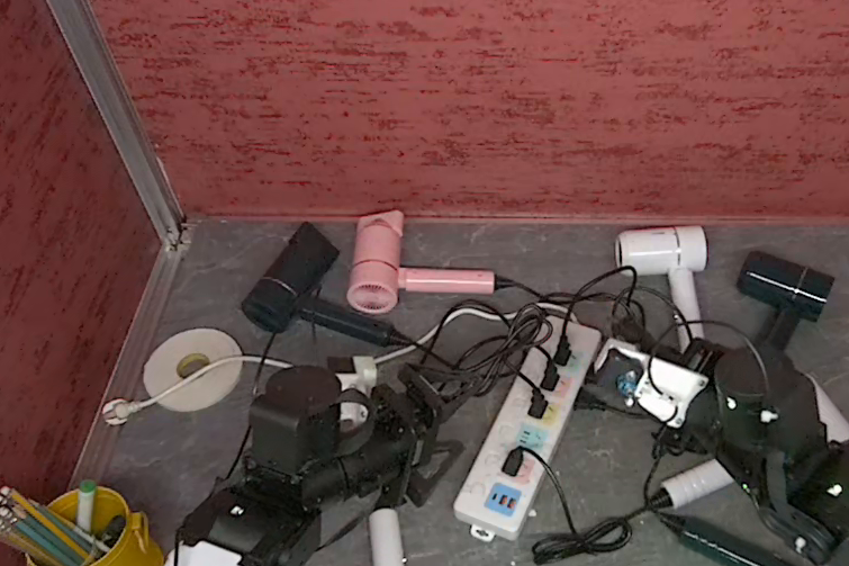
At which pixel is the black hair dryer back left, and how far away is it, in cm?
(272, 303), 107.1 cm
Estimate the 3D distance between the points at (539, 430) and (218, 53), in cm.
62.7
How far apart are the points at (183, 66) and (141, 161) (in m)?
0.170
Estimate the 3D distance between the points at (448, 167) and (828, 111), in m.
0.533
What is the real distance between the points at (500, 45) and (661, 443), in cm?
56.2
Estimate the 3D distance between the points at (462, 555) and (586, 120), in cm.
58.9
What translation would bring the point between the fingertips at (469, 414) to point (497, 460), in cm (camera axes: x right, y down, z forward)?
2.2, 7.6, 15.8
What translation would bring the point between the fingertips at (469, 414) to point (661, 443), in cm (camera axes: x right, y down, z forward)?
17.5, 1.6, -7.2
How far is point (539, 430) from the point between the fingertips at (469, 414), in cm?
20.6
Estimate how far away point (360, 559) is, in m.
0.903
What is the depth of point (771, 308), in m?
1.114
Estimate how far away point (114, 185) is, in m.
1.114
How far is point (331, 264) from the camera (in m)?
1.157
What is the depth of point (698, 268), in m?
1.130
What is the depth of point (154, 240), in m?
1.250
